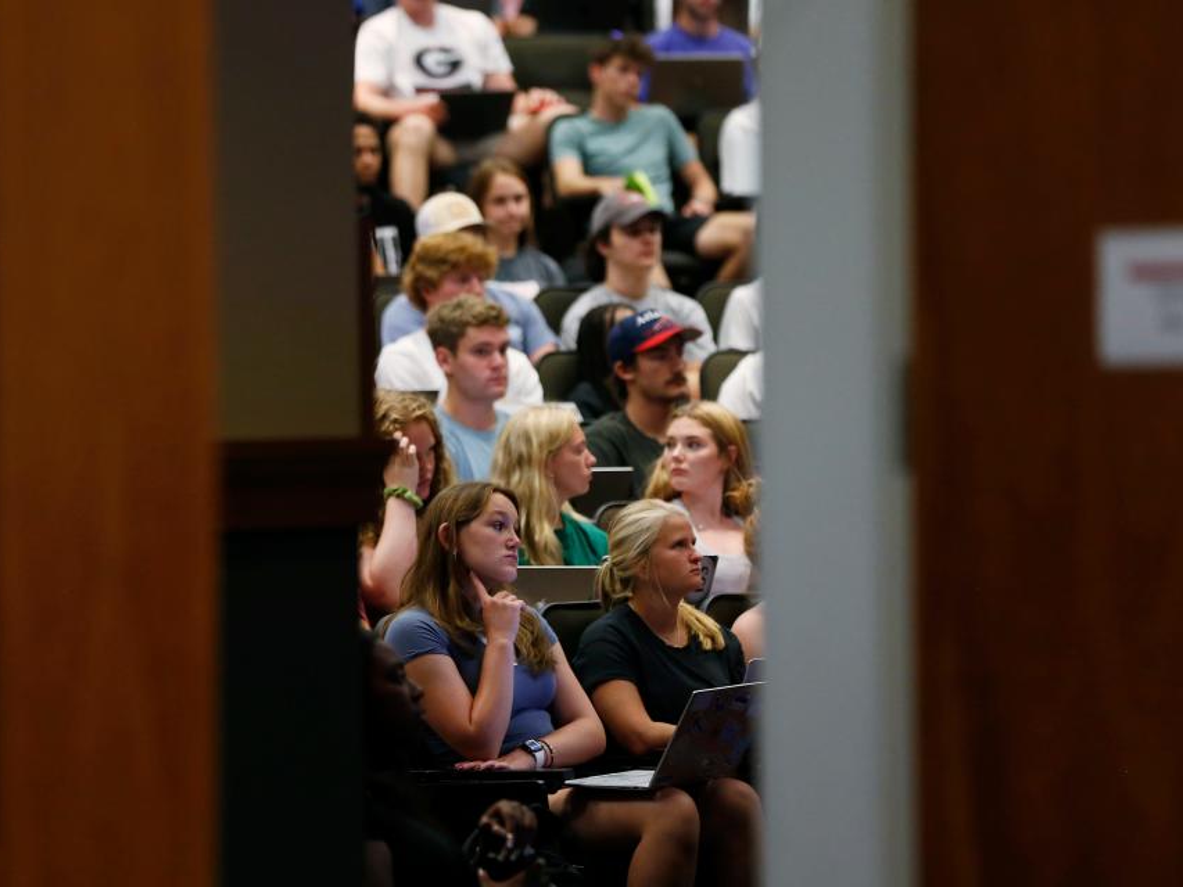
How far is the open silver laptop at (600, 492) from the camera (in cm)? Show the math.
Opposite edges: (571, 504), (635, 474)
True size ≈ 18.3 cm
Size in pixels = sqrt((635 - 571)^2 + (504 - 474)^2) = 71 px
Focal length ≈ 4450 px
Distance from the camera = focal length * true size / size in pixels = 4450 * 18.3 / 71 = 1147.0 cm
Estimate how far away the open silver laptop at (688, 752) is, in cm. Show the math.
Opposite edges: (565, 782), (747, 752)
True size ≈ 36.4 cm
Size in pixels = sqrt((747 - 565)^2 + (782 - 752)^2) = 184 px
Distance from the camera = focal length * true size / size in pixels = 4450 * 36.4 / 184 = 880.3 cm
